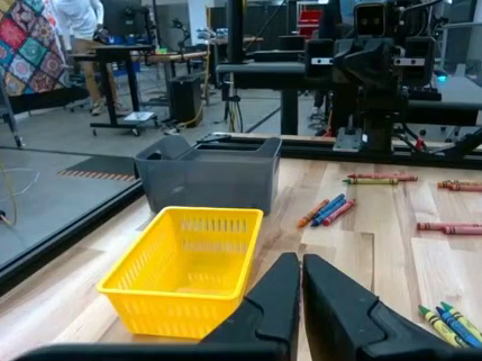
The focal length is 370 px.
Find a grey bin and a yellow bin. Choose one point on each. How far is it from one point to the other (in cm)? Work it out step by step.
Grey bin: at (191, 176), depth ~ 48.8 cm
Yellow bin: at (211, 241), depth ~ 41.2 cm
Difference across the image ~ 8.9 cm
Depth difference = 48.8 - 41.2 = 7.6 cm
Distance = sqrt(difference across the image**2 + depth difference**2) = sqrt(8.9**2 + 7.6**2) = 11.7 cm
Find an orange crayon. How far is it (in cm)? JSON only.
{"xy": [308, 217], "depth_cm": 49.7}
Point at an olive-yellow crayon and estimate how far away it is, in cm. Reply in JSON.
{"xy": [443, 327], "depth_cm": 30.6}
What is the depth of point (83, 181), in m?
2.98
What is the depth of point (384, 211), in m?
0.52
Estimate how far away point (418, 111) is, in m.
0.94
